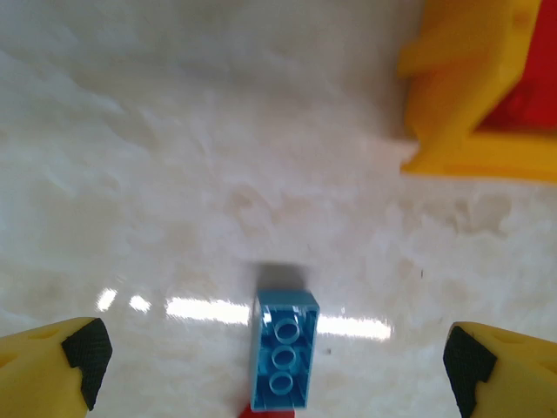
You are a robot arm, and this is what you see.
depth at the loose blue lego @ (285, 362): 185mm
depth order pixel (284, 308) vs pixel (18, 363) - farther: pixel (284, 308)
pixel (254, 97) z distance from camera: 175mm
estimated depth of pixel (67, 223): 175mm
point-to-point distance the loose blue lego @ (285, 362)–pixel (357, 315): 56mm
